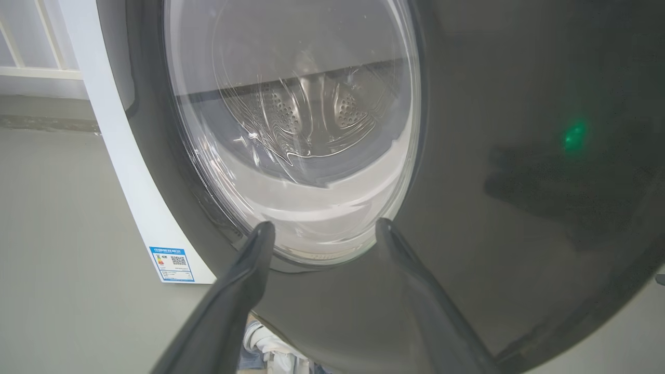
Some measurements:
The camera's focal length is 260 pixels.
Input: Could you estimate how far point 88,62 is from the camera? Don't use digits.
Output: Thirty centimetres
Input: How do point 43,152 and point 116,237 compare, which is closer to the camera?
Output: Point 116,237
Input: In this picture, how far from the camera is point 102,353? Don't use digits.
Output: Forty-three centimetres
